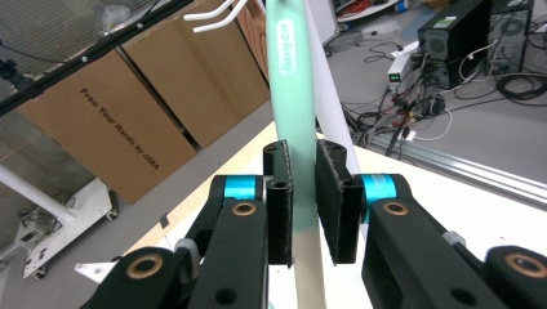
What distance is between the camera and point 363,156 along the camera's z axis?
0.621 meters

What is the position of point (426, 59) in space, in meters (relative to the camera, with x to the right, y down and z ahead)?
(0.869, -0.537, 1.575)

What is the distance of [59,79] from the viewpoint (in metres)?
1.067

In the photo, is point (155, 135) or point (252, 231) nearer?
point (252, 231)

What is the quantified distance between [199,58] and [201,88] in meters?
0.211

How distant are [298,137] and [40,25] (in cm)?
273.9

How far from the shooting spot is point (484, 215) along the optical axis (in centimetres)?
42.9

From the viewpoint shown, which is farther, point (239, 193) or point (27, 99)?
point (27, 99)

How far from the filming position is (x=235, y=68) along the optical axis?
2.168 m

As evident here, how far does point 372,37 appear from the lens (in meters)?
2.458

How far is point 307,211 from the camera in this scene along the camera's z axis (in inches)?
4.18

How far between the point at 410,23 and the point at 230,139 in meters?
1.800

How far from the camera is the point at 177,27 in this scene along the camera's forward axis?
73.49 inches

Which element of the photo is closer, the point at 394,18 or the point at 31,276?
the point at 31,276

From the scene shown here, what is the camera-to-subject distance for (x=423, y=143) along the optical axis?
1.377 m

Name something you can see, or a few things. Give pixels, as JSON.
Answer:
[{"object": "handle", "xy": [293, 97]}]

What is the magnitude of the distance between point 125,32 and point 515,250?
135.8 cm

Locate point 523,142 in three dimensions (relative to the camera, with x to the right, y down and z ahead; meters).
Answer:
(1.042, -0.051, 1.156)
